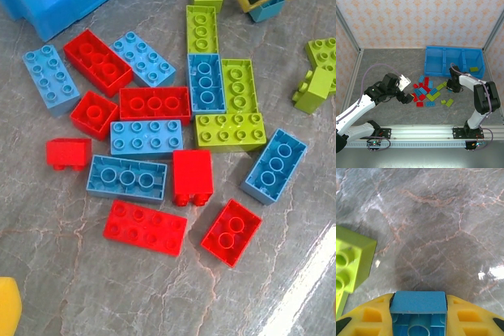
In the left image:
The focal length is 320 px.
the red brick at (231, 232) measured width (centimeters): 3.3
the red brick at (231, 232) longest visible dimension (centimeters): 4.9
